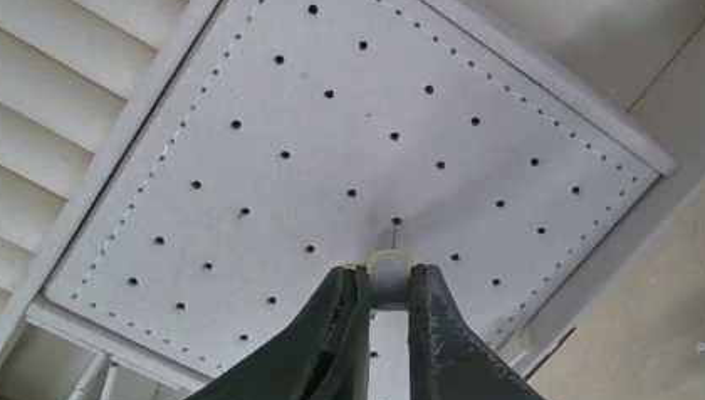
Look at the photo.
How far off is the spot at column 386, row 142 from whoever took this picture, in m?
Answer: 0.151
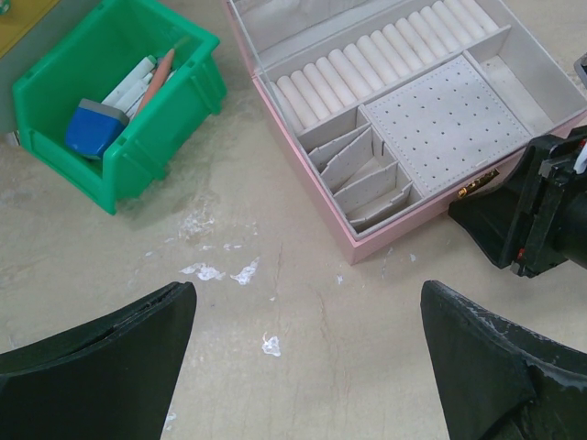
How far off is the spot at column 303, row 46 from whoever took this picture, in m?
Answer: 0.340
